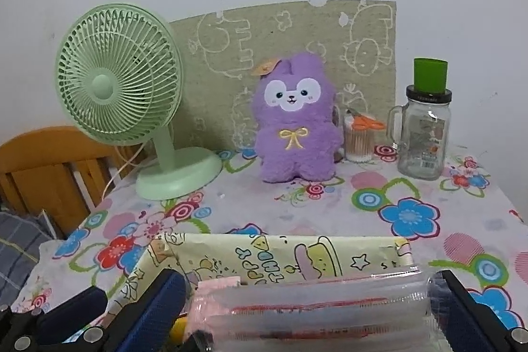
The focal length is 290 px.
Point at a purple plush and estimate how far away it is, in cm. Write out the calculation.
Pixel: (299, 139)
Edges: (256, 120), (332, 115)
Apparent span = √((332 − 256)² + (120 − 115)²) = 76 px
True span ≈ 12.3 cm
Distance = focal length × true span ÷ apparent span = 290 × 12.3 ÷ 76 = 46.9 cm
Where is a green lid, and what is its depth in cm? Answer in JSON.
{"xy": [430, 72], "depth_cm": 36.6}
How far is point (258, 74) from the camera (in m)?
0.474
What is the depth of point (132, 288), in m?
0.171
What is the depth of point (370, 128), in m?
0.436
